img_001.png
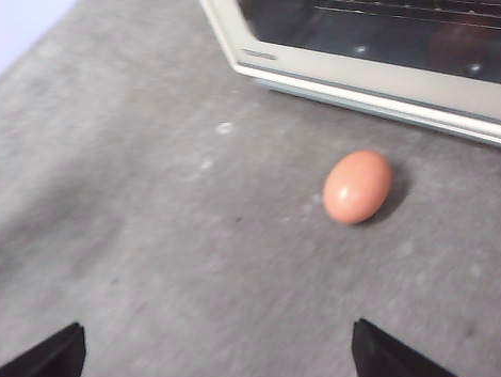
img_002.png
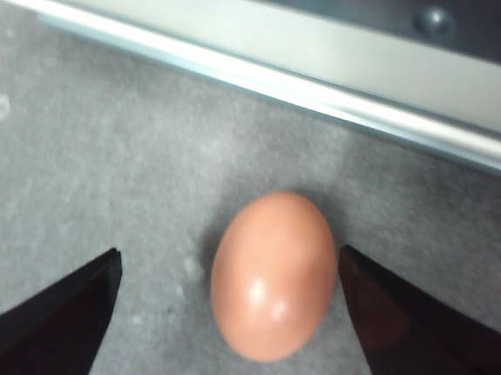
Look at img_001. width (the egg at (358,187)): 0.045 m
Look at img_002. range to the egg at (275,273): 0.132 m
